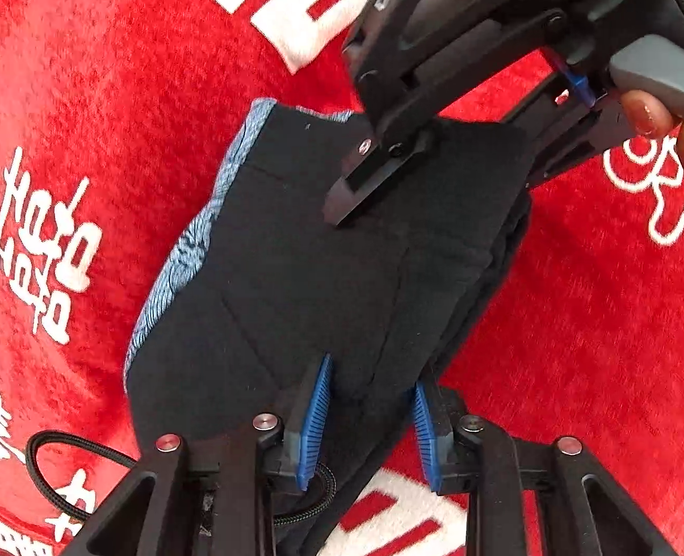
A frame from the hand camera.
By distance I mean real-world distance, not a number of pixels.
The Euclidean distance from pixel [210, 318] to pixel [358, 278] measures 11.3 centimeters.
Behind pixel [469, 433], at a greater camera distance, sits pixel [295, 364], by 7.6 centimeters.
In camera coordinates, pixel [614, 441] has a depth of 11.5 centimeters.
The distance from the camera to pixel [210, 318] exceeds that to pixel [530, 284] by 3.8 centimeters.
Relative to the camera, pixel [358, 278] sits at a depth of 14.1 centimeters.
